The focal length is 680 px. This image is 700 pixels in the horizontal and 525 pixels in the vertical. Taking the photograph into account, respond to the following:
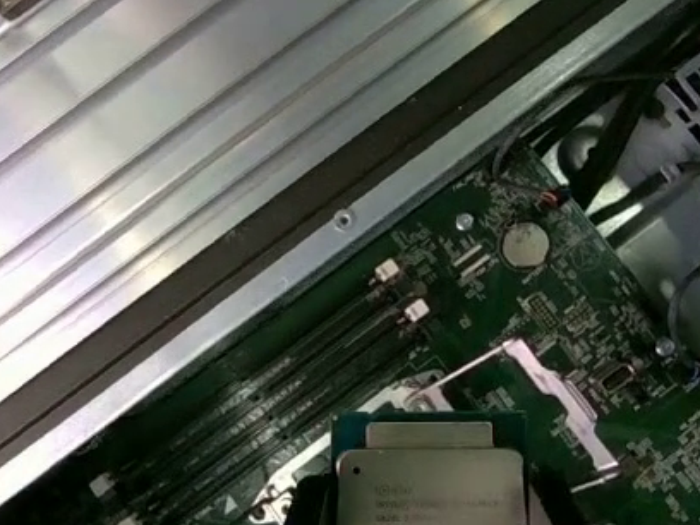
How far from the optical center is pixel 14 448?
15.5 centimetres

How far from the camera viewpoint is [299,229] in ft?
0.50

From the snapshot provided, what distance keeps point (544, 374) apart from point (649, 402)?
0.151 ft

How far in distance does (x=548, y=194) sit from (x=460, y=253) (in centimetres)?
4.5

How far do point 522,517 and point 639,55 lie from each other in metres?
0.22

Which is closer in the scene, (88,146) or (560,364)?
(560,364)

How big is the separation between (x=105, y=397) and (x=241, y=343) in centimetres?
14.9

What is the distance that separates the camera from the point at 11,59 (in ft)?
1.14

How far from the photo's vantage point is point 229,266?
0.15m

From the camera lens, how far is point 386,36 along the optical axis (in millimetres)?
333

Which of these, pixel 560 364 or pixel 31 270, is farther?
pixel 31 270

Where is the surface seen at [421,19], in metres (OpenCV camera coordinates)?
(0.036, -0.122, 0.332)

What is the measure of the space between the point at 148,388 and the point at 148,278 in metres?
0.20

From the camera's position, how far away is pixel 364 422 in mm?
158

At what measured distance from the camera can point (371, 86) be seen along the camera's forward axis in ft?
1.09

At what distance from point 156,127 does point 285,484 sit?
18.1cm

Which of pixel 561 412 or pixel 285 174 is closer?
pixel 561 412

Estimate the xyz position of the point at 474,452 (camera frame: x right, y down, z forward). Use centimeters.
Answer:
(2.8, 4.2, 15.4)

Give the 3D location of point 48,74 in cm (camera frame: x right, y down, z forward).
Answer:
(-15.4, -9.6, 34.5)

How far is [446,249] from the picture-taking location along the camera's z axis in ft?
0.98

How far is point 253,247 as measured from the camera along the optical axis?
152 mm
